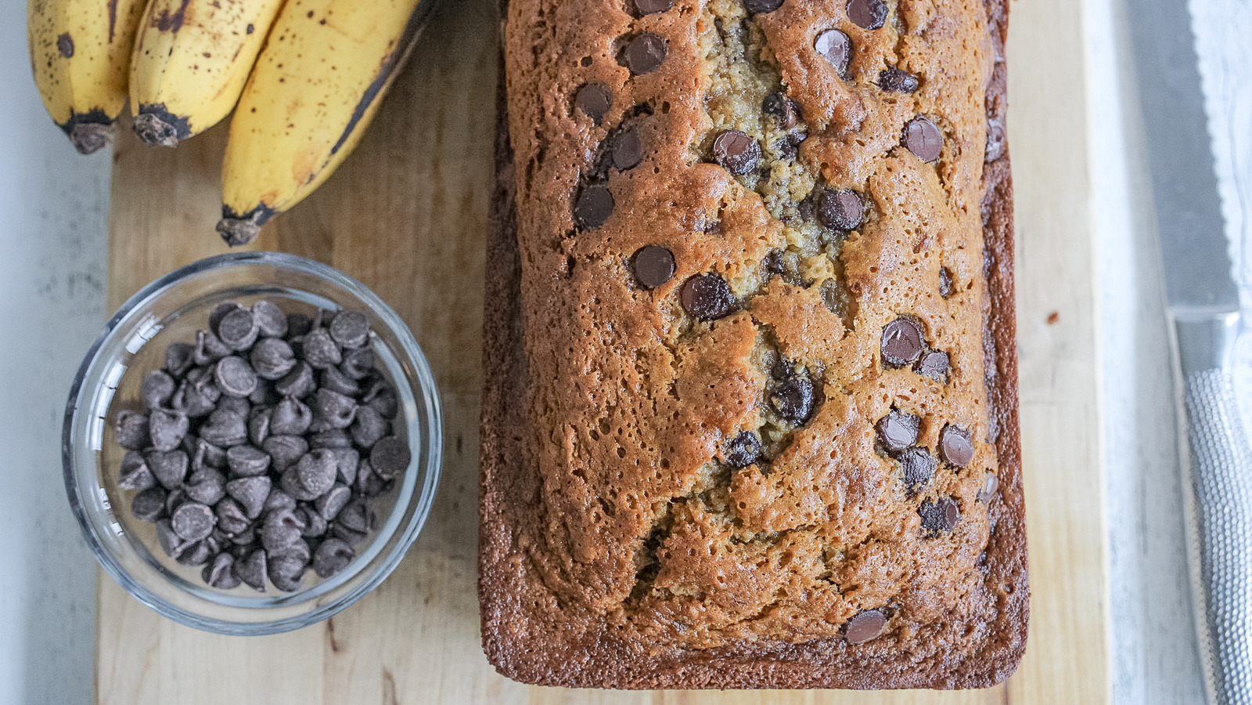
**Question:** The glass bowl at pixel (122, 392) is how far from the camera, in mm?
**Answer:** 271 mm

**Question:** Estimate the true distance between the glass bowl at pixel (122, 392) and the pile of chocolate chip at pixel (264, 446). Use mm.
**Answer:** 44 mm

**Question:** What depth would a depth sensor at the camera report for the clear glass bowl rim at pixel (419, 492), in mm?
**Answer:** 262 mm

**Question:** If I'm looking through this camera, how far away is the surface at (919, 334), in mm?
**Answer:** 227 mm

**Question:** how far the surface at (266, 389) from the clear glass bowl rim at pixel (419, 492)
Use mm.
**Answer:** 42 mm

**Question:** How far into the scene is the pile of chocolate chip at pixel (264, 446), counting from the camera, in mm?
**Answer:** 254 mm

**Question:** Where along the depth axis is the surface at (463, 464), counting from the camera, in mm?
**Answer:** 281 mm

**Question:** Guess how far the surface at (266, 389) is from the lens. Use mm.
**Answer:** 260 mm

